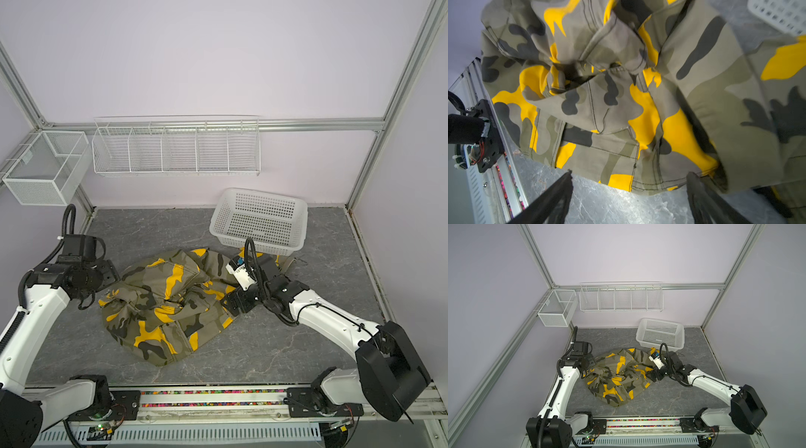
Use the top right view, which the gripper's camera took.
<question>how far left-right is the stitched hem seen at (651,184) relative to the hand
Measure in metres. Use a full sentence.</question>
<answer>Taken left-right from the claw, the stitched hem seen at (651,184) is located 0.032 m to the right.</answer>
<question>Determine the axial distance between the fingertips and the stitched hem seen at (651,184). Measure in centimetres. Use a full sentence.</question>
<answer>The approach depth from the fingertips to the stitched hem seen at (651,184) is about 4.6 cm.</answer>
